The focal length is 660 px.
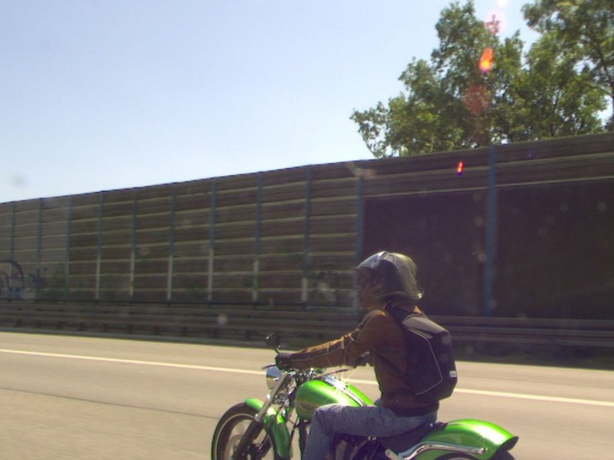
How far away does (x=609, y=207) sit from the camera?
1377cm

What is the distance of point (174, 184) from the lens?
23795mm

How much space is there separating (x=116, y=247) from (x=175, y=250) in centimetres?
313

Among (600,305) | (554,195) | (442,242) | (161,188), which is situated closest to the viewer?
(600,305)

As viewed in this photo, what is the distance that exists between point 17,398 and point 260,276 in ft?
37.6

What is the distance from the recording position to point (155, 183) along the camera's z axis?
2428 cm

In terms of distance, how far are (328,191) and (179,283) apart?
6.83 m

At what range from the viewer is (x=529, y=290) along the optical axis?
14814 mm

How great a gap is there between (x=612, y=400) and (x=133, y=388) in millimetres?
6969

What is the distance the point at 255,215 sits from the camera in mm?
21138

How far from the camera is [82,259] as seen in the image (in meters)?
27.0

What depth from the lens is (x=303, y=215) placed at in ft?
65.0

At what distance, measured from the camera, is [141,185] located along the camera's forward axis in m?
24.9

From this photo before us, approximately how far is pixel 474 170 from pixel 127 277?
14.1 meters

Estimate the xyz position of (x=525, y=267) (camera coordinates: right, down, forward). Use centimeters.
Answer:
(513, 82, 1492)

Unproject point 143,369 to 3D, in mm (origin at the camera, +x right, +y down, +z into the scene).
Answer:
(-2980, 2513, 12851)

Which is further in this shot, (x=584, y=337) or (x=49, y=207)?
(x=49, y=207)

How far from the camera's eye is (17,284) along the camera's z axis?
97.7 feet

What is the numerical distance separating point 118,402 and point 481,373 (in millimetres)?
6876

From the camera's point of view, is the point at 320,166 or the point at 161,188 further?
the point at 161,188

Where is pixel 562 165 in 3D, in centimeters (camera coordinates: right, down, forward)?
(592, -147, 1466)

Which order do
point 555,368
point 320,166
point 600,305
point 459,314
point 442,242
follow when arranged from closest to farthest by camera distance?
point 459,314 → point 555,368 → point 600,305 → point 442,242 → point 320,166

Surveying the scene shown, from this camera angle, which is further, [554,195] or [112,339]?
[112,339]
